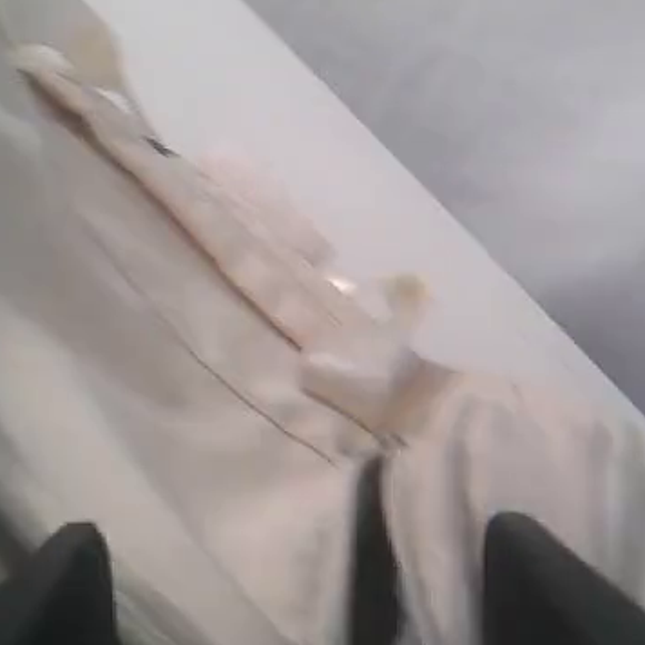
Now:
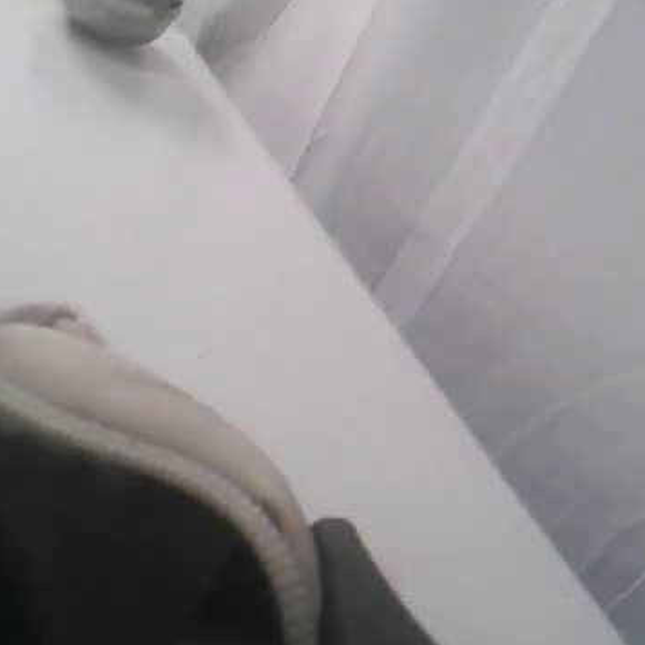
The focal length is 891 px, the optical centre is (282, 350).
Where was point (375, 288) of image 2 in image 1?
out of view
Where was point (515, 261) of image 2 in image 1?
out of view
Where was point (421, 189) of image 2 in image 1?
out of view
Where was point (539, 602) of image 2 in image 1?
[339, 165]
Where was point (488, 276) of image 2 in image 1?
out of view
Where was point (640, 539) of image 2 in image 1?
[439, 116]
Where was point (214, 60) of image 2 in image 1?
out of view
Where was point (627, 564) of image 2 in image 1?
[431, 142]
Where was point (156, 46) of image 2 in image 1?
out of view
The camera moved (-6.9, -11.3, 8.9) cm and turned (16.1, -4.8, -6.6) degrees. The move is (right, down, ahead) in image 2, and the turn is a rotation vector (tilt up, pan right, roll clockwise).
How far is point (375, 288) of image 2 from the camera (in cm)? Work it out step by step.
In image 1: out of view, so can't triangulate
Depth ≈ 97.3 cm
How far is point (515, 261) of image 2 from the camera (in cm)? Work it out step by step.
In image 1: out of view, so can't triangulate
Depth ≈ 81.9 cm
